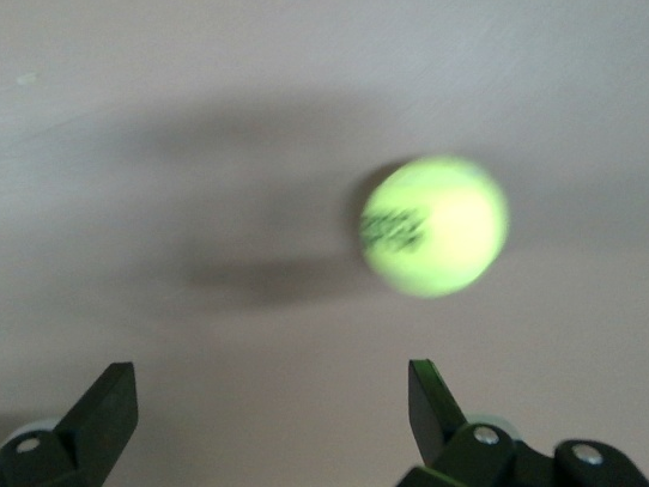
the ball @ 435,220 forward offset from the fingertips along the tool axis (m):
0.058
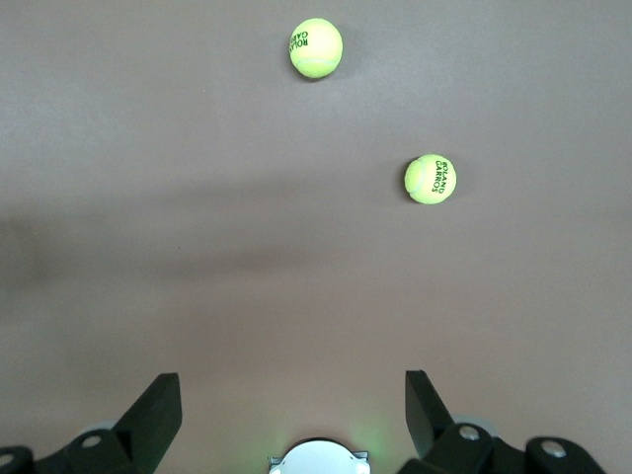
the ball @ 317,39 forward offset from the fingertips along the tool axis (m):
0.326
